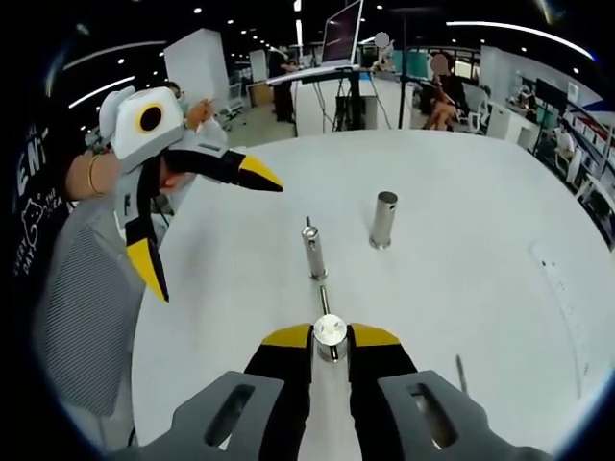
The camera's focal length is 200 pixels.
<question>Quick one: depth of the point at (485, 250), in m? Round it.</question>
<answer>Approximately 0.20 m</answer>
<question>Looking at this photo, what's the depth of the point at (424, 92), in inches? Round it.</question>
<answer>Approximately 90 in</answer>
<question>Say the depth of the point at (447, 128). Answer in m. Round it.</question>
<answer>Approximately 1.74 m</answer>
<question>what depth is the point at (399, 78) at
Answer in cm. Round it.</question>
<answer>Approximately 125 cm</answer>
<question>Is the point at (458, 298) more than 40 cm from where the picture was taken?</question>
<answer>No</answer>
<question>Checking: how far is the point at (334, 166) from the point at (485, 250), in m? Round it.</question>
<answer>Approximately 0.28 m</answer>
